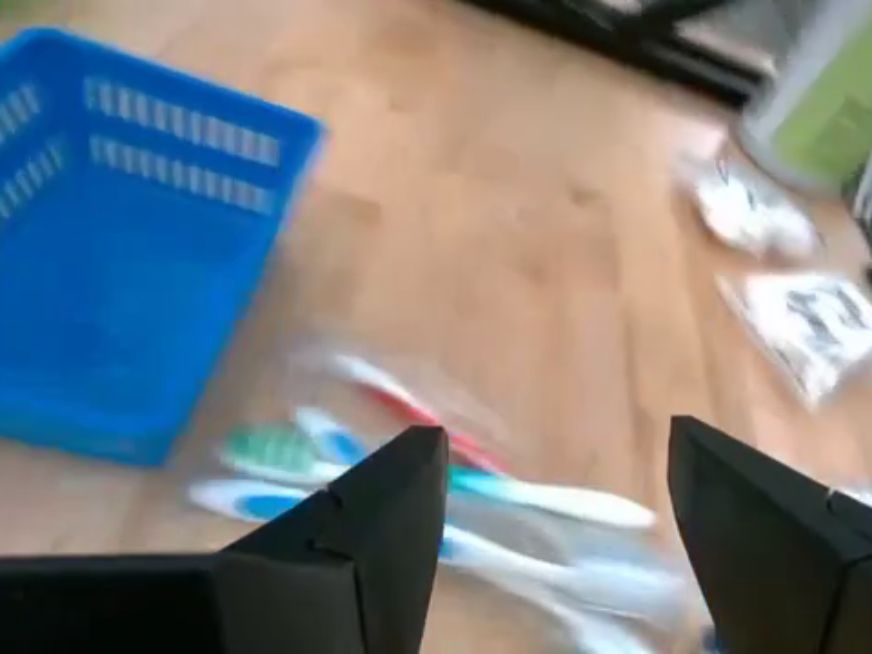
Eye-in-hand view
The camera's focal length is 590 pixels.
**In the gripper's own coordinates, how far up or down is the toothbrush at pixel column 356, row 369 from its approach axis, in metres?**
Down 0.041 metres

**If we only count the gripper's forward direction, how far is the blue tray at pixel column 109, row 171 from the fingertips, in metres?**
0.169 metres

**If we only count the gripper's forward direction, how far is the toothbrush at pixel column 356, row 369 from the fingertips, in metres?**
0.126 metres

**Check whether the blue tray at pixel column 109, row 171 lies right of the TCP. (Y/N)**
N

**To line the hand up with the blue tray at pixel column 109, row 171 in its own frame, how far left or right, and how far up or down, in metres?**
Left 0.183 metres, then up 0.035 metres

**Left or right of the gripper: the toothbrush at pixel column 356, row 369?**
Left

